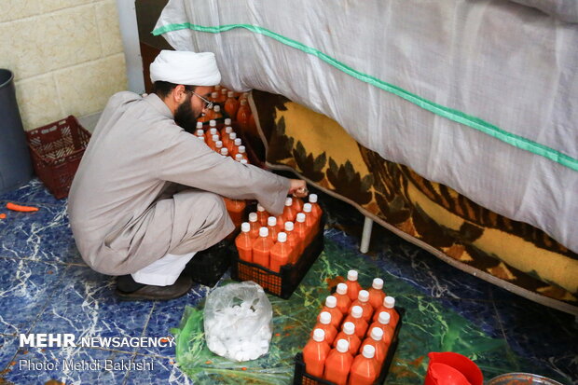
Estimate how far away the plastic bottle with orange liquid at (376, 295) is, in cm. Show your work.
Edges: (375, 277), (377, 309)
Physical span: about 13.0 cm
Span in the image = sqrt((377 - 375)^2 + (309 - 277)^2) = 32 px
Focal length: about 550 px
Distance from the camera = focal length * physical span / span in the image = 550 * 13.0 / 32 = 223.4 cm
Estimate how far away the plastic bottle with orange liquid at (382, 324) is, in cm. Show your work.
Edges: (381, 311), (369, 335)
Physical span: about 10.1 cm
Span in the image = sqrt((381 - 369)^2 + (335 - 311)^2) = 27 px
Distance from the camera = focal length * physical span / span in the image = 550 * 10.1 / 27 = 205.7 cm
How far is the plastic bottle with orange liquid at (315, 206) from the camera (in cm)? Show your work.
Edges: (311, 193), (319, 219)
Physical span: about 12.7 cm
Span in the image = sqrt((319 - 311)^2 + (219 - 193)^2) = 27 px
Distance from the camera = focal length * physical span / span in the image = 550 * 12.7 / 27 = 258.7 cm
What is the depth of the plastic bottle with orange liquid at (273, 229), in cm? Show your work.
Edges: (269, 216), (275, 240)
Physical span: about 11.1 cm
Span in the image = sqrt((275 - 269)^2 + (240 - 216)^2) = 25 px
Distance from the camera = focal length * physical span / span in the image = 550 * 11.1 / 25 = 244.2 cm
